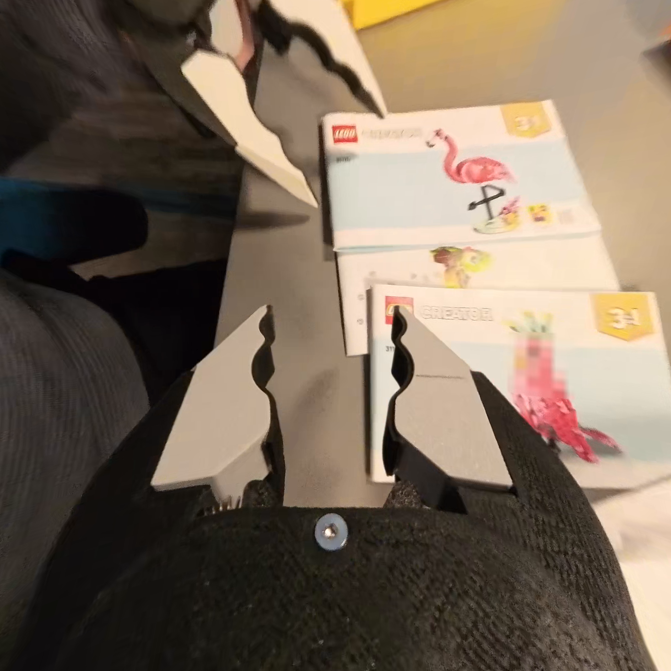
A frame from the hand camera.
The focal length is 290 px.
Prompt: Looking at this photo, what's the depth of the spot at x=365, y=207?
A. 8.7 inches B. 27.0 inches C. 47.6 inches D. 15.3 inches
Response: A. 8.7 inches

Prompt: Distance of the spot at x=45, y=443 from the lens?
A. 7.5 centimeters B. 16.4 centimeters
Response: B. 16.4 centimeters

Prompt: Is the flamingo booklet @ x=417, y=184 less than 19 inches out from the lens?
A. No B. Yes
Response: B. Yes

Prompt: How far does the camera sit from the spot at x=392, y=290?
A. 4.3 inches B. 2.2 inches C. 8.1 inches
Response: C. 8.1 inches

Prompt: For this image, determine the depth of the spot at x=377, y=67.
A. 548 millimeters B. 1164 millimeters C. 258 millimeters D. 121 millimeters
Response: C. 258 millimeters

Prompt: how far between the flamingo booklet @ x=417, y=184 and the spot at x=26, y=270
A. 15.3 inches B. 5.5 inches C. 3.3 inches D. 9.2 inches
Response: A. 15.3 inches

